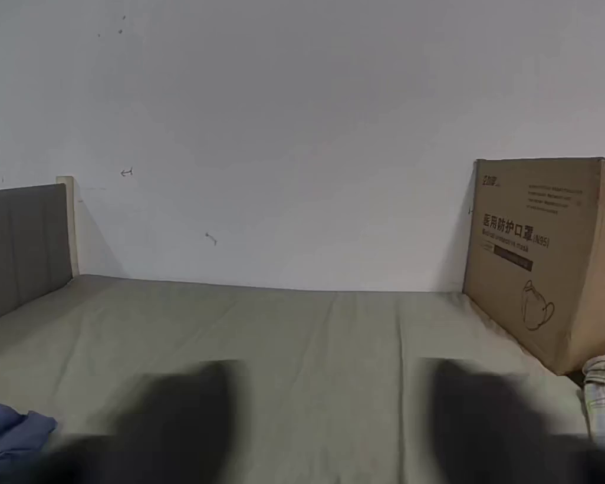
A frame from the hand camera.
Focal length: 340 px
Input: What distance is the spot at pixel (x=487, y=372) from the camera at?
A) 16.2 inches
B) 24.5 inches
Output: B
Input: What distance separates the spot at pixel (x=447, y=354) from the bed at (x=315, y=417)?
A) 21.1 inches
B) 14.8 inches
Output: B
Input: Which is farther from the spot the photo was taken from, the bed at (x=315, y=417) or the spot at pixel (x=469, y=78)?
A) the spot at pixel (x=469, y=78)
B) the bed at (x=315, y=417)
Output: A
Input: From the camera, how far is the spot at pixel (x=540, y=68)?
A) 9.7 inches
B) 19.0 inches
C) 37.3 inches
Output: C
Input: What's the distance to the spot at pixel (x=309, y=58) from the camera position?
A) 22.3 inches
B) 12.6 inches
C) 39.7 inches
Output: C
Input: Compute the depth of the spot at pixel (x=306, y=270) in camera coordinates.
A) 45.6 inches
B) 179.2 inches
C) 90.4 inches
D) 355.2 inches
Output: A
Input: How far is the spot at pixel (x=366, y=194) from me, looking through this camera?
A) 94.1 inches
B) 203.4 inches
C) 43.5 inches
D) 440.0 inches
Output: C
